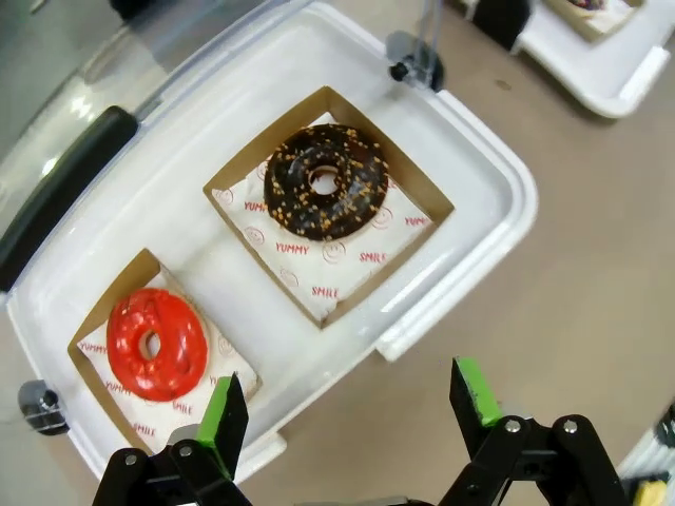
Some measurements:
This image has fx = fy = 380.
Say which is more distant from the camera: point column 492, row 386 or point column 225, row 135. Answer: My answer is point column 225, row 135.
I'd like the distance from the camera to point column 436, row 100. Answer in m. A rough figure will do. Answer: 0.29m or so.
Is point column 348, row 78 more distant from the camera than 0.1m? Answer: yes
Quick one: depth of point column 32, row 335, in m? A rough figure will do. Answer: 0.30m, roughly.
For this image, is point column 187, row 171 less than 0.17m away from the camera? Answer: no
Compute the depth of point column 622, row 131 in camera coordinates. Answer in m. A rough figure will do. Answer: Roughly 0.29m from the viewpoint.
